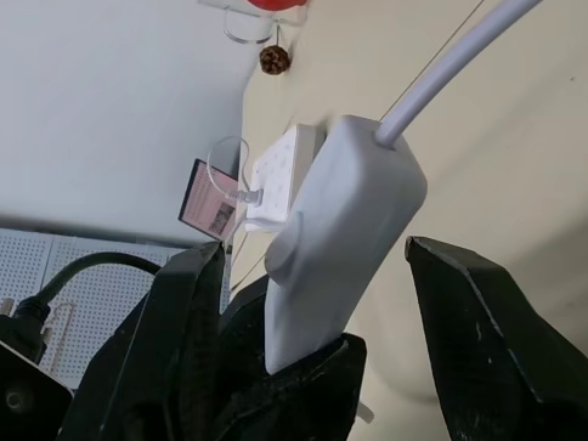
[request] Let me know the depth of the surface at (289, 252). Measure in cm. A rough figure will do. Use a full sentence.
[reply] The estimated depth of the surface at (289, 252) from the camera is 9 cm.
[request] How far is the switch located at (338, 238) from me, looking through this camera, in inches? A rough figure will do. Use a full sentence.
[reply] In this image, the depth of the switch located at (338, 238) is roughly 3 in.
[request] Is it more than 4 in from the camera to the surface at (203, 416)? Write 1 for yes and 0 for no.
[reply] 0
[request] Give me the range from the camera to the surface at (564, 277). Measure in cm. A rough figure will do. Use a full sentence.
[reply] Seen from the camera, the surface at (564, 277) lies at a depth of 17 cm.
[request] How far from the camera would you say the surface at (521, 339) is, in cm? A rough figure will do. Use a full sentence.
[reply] The surface at (521, 339) lies at roughly 7 cm from the camera.
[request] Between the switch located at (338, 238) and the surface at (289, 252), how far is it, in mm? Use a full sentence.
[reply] Measured point to point, the surface at (289, 252) and the switch located at (338, 238) are 13 mm apart.
